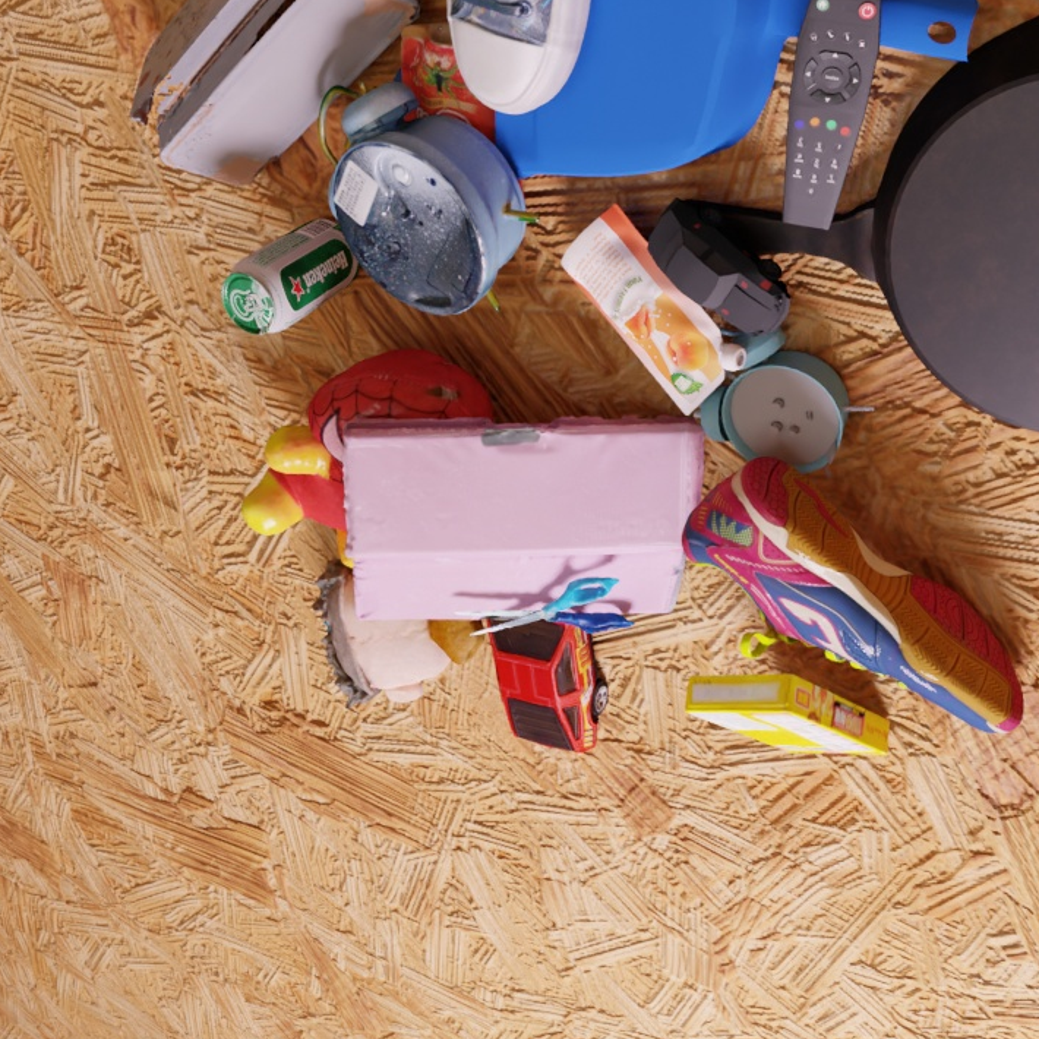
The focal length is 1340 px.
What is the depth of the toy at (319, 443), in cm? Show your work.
Edges: (258, 534), (445, 359)
Physical size: about 18.2 cm
Apparent size = sqrt((445 - 258)^2 + (534 - 359)^2) = 256 px
Distance = focal length * physical size / apparent size = 1340 * 18.2 / 256 = 95.3 cm
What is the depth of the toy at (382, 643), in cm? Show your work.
Edges: (325, 624), (471, 624)
Physical size: about 11.6 cm
Apparent size = 471 - 325 = 146 px
Distance = focal length * physical size / apparent size = 1340 * 11.6 / 146 = 106.5 cm
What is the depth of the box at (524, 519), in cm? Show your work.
Edges: (344, 498), (702, 494)
Physical size: about 23.7 cm
Apparent size = sqrt((702 - 344)^2 + (498 - 494)^2) = 358 px
Distance = focal length * physical size / apparent size = 1340 * 23.7 / 358 = 88.7 cm
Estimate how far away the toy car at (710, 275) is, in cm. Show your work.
Edges: (661, 215), (779, 327)
Physical size: about 9.2 cm
Apparent size = sqrt((779 - 661)^2 + (327 - 215)^2) = 163 px
Distance = focal length * physical size / apparent size = 1340 * 9.2 / 163 = 75.6 cm
